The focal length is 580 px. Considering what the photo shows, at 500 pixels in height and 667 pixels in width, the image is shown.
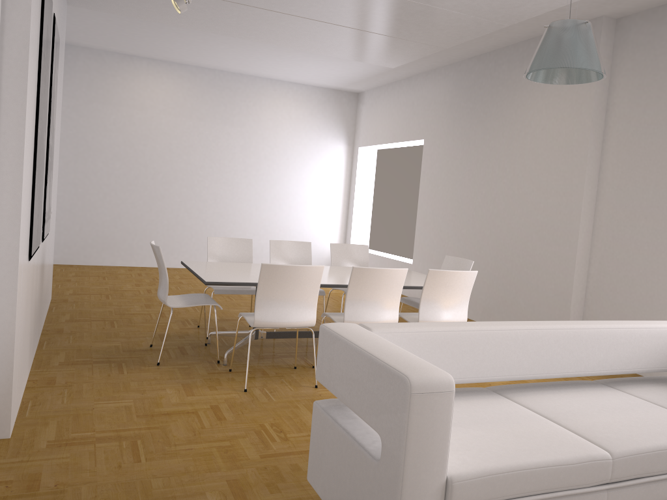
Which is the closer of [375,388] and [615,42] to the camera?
[375,388]

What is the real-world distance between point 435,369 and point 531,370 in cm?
109

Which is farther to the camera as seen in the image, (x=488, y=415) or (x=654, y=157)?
(x=654, y=157)

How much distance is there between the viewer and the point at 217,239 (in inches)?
234

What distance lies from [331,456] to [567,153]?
4.93 metres

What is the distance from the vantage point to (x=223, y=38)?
7.95 m

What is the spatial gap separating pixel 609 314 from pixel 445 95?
4.00m

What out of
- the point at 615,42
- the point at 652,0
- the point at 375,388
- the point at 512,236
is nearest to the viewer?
the point at 375,388

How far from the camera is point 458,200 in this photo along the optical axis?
26.2ft

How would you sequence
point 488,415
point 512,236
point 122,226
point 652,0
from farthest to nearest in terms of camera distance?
point 122,226 > point 512,236 > point 652,0 > point 488,415

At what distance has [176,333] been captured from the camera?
18.3 feet

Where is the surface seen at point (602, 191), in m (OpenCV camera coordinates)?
(2.78, -0.49, 5.98)

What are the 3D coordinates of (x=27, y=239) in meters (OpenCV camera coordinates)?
(-1.79, 0.01, 3.37)

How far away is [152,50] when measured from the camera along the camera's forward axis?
903cm

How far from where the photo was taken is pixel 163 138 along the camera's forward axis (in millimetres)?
9804

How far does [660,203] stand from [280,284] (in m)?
3.70

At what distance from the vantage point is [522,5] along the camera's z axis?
5.29 m

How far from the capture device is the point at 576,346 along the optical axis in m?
2.98

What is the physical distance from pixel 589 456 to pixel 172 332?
4.23 metres

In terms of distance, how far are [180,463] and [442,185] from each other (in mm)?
6196

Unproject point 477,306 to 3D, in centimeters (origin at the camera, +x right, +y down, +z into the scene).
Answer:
(186, 89, 748)

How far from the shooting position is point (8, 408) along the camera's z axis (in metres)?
3.05

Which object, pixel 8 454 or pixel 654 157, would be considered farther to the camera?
pixel 654 157
